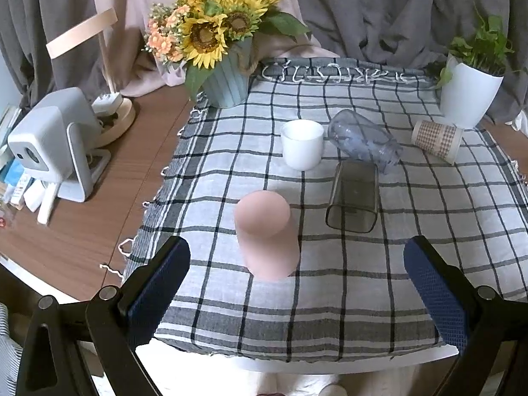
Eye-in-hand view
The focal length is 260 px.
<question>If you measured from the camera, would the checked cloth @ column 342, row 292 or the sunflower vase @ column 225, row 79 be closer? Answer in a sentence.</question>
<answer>Pretty sure it's the checked cloth.</answer>
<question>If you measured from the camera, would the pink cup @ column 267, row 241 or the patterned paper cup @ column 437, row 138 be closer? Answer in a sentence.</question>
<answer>Pretty sure it's the pink cup.</answer>
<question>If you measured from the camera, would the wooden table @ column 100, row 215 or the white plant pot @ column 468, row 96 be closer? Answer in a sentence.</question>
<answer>Pretty sure it's the wooden table.</answer>
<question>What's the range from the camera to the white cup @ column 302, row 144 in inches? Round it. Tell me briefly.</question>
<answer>About 15 inches from the camera.</answer>
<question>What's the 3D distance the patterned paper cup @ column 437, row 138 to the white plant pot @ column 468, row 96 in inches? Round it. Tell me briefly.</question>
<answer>Just about 6 inches.</answer>
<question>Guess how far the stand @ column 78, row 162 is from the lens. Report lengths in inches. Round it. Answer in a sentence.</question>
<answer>It's roughly 14 inches from the lens.</answer>
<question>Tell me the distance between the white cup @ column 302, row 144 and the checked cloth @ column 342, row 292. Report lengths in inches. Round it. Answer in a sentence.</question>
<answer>It comes to 8 inches.</answer>
